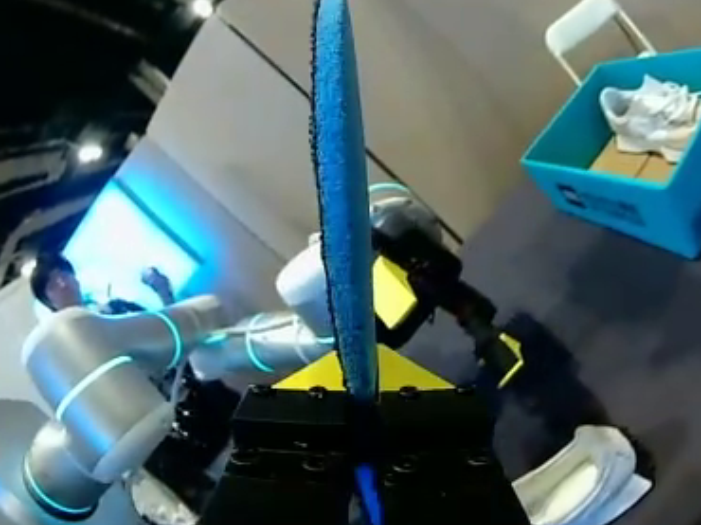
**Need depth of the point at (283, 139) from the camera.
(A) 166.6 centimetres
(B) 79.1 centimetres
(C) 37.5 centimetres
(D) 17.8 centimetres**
A

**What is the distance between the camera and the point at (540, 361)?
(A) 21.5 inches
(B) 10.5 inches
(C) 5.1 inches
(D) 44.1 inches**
A

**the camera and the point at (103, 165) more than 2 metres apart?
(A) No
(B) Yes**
B

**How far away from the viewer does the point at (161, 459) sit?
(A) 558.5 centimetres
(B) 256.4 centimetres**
B

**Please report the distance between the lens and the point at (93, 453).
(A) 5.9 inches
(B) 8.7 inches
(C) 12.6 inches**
C

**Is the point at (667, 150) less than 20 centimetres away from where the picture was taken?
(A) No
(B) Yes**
A

